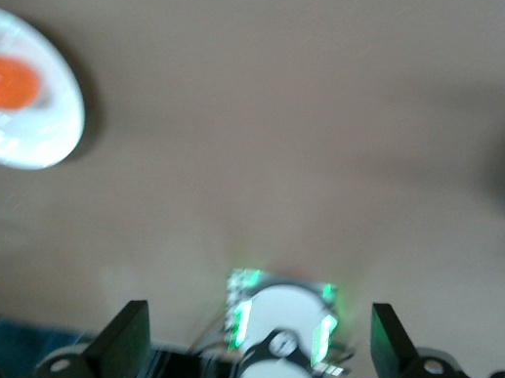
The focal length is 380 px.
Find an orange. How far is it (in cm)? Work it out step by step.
Pixel: (7, 84)
Opposite edges: (6, 57), (6, 108)
Span in pixels = 108 − 57 = 51 px
Physical span ≈ 6.7 cm
Depth = focal length × physical span ÷ span in pixels = 380 × 6.7 ÷ 51 = 49.9 cm
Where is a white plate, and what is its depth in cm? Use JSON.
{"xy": [33, 138], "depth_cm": 56.9}
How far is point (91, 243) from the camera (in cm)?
68.6
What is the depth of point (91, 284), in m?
0.741
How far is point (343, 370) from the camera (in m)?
0.790
